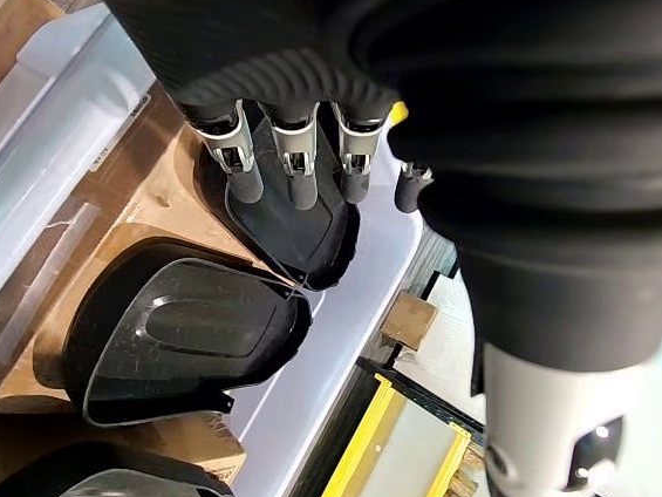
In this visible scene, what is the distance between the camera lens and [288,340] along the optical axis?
0.431m

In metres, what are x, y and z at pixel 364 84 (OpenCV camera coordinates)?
(0.007, -0.035, 0.082)

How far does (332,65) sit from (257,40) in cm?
1.5

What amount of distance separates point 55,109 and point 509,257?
17.3 centimetres

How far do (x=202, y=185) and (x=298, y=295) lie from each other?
189 mm

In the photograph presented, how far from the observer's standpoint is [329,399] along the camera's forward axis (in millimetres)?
449

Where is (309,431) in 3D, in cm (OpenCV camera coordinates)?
(-2.6, 22.6, 43.3)

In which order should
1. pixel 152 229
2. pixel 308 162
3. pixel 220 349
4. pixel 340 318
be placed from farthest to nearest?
pixel 340 318, pixel 220 349, pixel 152 229, pixel 308 162

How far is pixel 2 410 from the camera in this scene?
0.213 meters

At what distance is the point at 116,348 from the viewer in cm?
25.2

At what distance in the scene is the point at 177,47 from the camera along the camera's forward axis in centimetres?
7.9

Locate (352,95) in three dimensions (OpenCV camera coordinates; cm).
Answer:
(0.5, -3.5, 8.8)

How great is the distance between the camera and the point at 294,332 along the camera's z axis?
0.436 metres

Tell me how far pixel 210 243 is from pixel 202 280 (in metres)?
0.032

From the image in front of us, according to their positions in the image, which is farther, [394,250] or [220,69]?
[394,250]

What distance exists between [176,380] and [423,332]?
1.311 metres

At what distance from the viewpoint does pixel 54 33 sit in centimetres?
33.3

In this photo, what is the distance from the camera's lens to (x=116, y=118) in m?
0.157

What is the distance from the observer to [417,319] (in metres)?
1.499

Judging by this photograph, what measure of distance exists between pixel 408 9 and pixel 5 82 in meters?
0.431

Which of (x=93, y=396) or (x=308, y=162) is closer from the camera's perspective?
(x=308, y=162)

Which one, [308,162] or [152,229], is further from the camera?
[152,229]

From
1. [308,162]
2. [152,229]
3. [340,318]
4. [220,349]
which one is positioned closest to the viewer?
[308,162]
